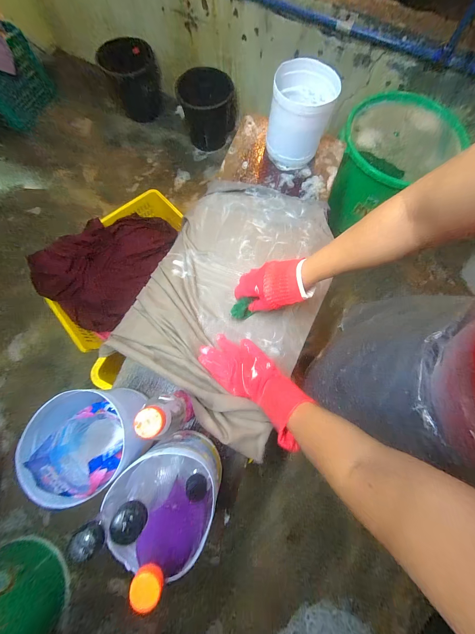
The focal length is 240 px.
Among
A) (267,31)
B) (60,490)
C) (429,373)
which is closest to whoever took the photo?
(60,490)

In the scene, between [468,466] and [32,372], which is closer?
[468,466]

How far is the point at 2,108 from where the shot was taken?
1388 millimetres

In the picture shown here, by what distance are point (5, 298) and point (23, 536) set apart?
1.066 metres

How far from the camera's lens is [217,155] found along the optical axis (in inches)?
59.09

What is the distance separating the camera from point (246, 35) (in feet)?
3.780

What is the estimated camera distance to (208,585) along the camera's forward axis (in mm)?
1062

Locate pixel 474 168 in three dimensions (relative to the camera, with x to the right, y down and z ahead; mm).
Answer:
(227, -142, 231)

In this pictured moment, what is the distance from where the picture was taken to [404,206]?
1.042 feet

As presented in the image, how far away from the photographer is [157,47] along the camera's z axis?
4.388 ft

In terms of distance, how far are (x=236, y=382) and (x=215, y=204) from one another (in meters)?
0.473

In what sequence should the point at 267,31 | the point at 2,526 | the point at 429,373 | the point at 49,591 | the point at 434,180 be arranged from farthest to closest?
the point at 267,31 > the point at 2,526 > the point at 49,591 > the point at 429,373 > the point at 434,180

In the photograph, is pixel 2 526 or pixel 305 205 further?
pixel 2 526

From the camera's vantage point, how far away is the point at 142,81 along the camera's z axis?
56.46 inches

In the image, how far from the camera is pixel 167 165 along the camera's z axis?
148.3 centimetres

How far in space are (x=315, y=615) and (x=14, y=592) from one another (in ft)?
3.519

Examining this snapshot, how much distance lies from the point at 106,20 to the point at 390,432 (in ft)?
7.438

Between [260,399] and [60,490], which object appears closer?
[60,490]

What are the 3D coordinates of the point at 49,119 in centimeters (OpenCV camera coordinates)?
(-116.1, -121.7, 148.1)

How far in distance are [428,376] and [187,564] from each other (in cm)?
44.5

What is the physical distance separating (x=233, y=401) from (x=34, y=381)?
1193 mm

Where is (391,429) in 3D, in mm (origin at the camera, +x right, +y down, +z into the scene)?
(268, 196, 420)

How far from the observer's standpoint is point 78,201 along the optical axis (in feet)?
4.642
